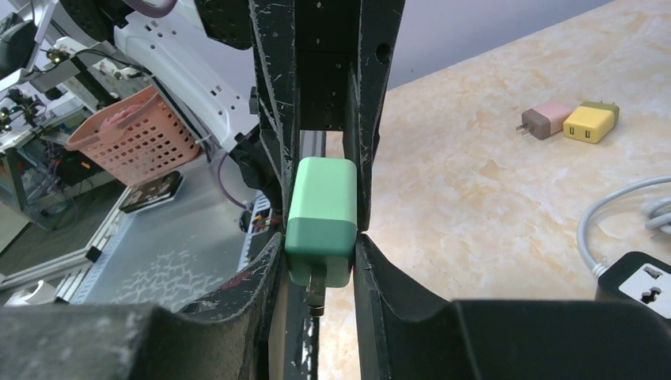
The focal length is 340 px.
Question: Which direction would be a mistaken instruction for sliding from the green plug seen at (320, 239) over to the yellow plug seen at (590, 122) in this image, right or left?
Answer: left

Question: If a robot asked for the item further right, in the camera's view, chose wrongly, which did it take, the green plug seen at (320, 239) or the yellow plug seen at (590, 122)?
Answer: the green plug

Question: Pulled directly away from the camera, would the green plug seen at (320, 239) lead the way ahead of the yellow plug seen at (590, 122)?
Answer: no

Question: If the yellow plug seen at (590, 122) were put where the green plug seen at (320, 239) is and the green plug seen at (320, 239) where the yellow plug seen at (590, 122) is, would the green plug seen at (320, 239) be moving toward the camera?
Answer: no

